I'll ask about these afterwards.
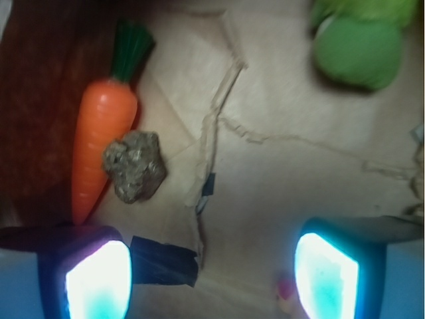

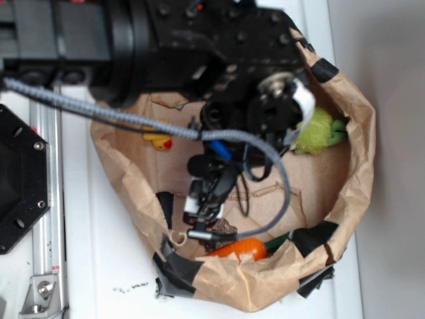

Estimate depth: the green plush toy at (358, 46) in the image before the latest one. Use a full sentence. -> The estimated depth of the green plush toy at (358, 46) in the image before the latest one from the camera is 0.081 meters.
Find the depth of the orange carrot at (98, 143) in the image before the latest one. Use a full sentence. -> In camera coordinates, the orange carrot at (98, 143) in the image before the latest one has a depth of 0.121 meters.
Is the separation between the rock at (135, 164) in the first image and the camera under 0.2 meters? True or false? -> True.
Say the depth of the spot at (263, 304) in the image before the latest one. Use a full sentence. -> The image puts the spot at (263, 304) in the image before the latest one at a depth of 0.126 meters.
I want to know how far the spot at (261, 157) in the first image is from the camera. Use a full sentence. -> Seen from the camera, the spot at (261, 157) in the first image lies at a depth of 0.120 meters.
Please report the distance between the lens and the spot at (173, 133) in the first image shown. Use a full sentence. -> The spot at (173, 133) in the first image shown is at a depth of 0.132 meters.
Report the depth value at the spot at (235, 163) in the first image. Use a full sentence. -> The spot at (235, 163) in the first image has a depth from the camera of 0.124 meters.
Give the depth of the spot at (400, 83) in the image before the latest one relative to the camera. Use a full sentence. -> The depth at the spot at (400, 83) in the image before the latest one is 0.096 meters.
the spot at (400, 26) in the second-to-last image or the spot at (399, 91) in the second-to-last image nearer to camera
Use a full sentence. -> Out of the spot at (400, 26) in the second-to-last image and the spot at (399, 91) in the second-to-last image, closest to the camera is the spot at (400, 26) in the second-to-last image.
